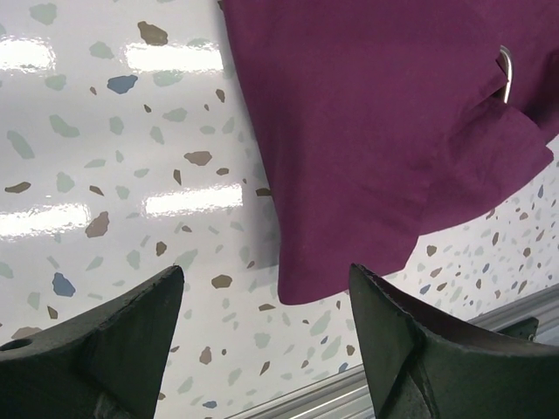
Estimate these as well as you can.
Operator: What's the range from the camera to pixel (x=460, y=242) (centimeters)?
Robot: 44.7 centimeters.
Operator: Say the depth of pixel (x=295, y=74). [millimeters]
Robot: 248 millimeters.
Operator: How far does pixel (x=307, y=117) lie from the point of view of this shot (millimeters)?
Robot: 251 millimeters.
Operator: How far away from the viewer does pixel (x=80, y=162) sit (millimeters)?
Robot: 232 millimeters.
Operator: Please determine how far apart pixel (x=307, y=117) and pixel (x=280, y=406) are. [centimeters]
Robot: 33.0 centimeters.
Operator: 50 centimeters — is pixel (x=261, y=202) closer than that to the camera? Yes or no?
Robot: Yes.
